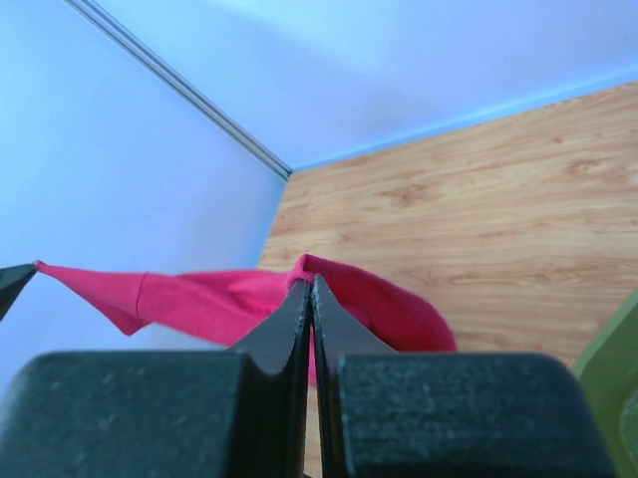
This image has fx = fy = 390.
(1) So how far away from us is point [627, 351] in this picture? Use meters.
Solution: 0.36 m.
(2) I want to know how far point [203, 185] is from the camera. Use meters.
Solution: 1.01 m.
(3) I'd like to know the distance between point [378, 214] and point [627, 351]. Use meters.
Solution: 0.53 m.
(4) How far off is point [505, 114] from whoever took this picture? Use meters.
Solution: 0.74 m.
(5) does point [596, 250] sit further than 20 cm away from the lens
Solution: Yes.
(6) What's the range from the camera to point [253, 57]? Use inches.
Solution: 33 in.
